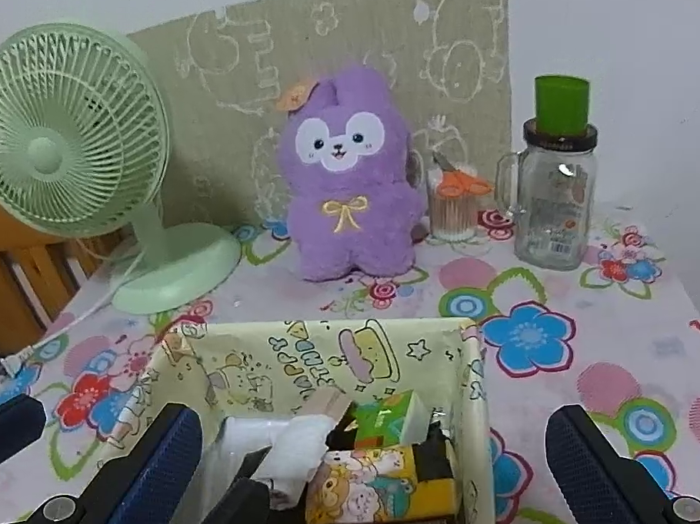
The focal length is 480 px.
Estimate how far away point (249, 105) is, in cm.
53.1
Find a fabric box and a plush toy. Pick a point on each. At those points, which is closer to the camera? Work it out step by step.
Fabric box: at (245, 370), depth ≈ 30.5 cm
Plush toy: at (344, 144), depth ≈ 45.6 cm
Compare the depths: 30.5 < 45.6
Closer: fabric box
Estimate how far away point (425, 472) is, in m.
0.22
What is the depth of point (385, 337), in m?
0.28
